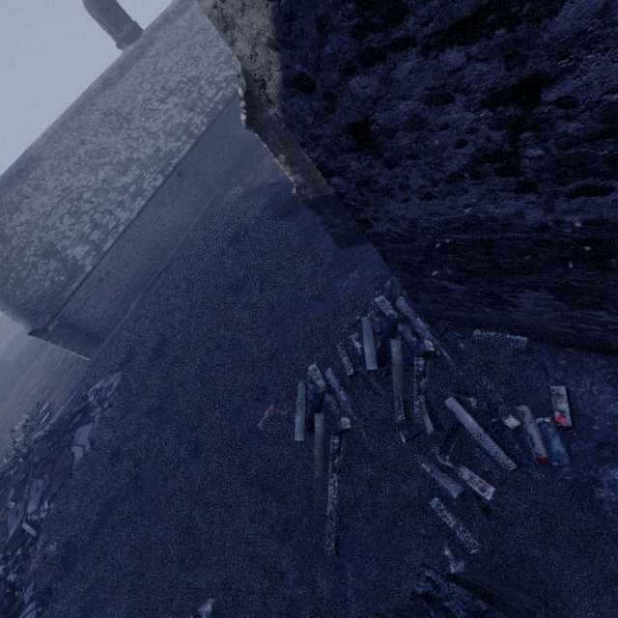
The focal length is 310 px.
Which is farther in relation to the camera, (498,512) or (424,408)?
(424,408)

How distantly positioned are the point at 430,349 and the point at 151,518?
24.3 ft

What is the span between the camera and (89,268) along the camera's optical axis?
707 inches

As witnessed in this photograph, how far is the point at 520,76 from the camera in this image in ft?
6.31

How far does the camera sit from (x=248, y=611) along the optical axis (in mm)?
4746

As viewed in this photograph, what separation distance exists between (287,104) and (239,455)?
6.44 metres

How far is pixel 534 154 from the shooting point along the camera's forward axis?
7.49 feet

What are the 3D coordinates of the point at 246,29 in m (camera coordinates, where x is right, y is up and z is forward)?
(-0.53, 2.37, 2.62)

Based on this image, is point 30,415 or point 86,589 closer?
point 86,589

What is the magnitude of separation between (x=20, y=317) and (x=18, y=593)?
1336 cm

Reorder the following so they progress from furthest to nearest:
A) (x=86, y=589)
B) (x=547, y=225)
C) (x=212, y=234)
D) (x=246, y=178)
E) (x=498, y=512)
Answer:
1. (x=246, y=178)
2. (x=212, y=234)
3. (x=86, y=589)
4. (x=498, y=512)
5. (x=547, y=225)

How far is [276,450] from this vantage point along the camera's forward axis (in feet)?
20.1

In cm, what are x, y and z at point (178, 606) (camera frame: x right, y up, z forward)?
(-231, -525, 545)

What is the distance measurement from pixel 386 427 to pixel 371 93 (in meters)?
4.50

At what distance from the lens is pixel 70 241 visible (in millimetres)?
18422

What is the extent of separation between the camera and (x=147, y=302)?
17703 mm

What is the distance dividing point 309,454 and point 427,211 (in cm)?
442

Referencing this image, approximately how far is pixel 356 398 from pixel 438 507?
2.07 m

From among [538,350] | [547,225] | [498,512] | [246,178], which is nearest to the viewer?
[547,225]

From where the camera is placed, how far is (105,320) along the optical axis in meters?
19.0

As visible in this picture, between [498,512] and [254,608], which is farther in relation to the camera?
[254,608]

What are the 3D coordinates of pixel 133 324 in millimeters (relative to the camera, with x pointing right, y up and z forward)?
(-9084, -826, 16016)

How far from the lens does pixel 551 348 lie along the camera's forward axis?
4.51 metres
